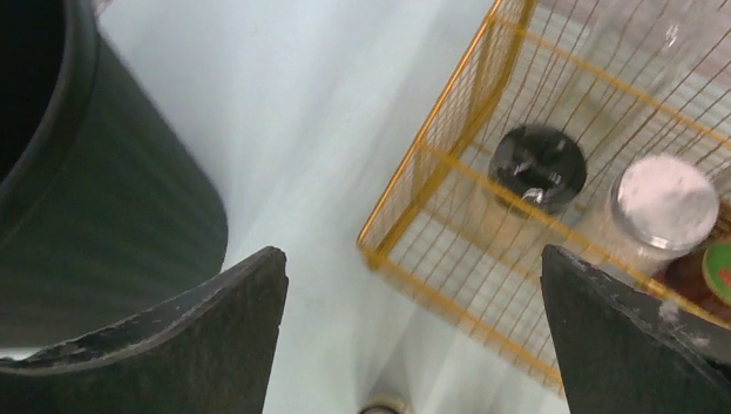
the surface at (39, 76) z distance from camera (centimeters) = 38
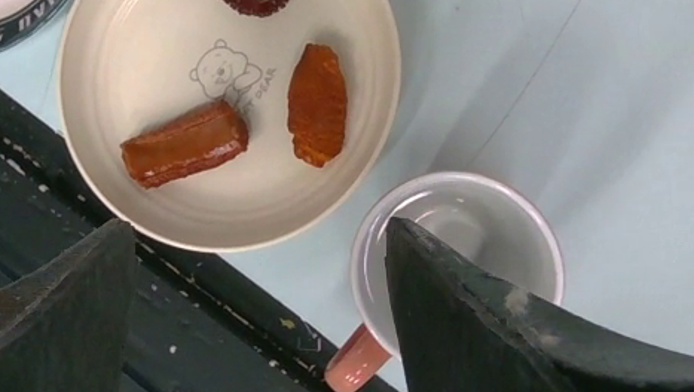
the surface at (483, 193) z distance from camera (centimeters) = 27
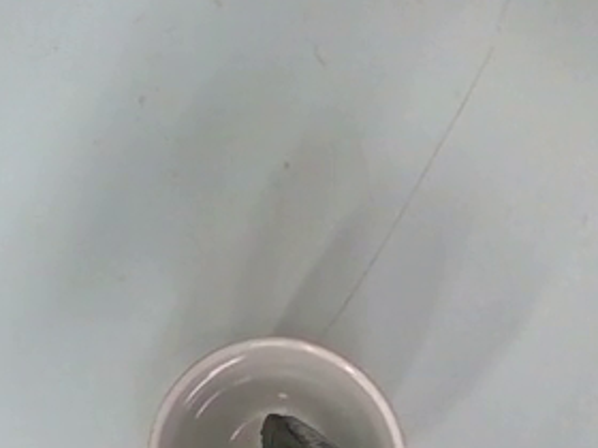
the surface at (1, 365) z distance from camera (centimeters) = 40
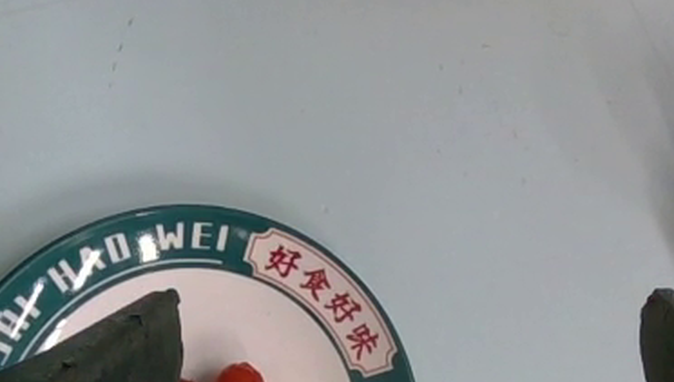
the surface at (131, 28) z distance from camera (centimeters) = 40
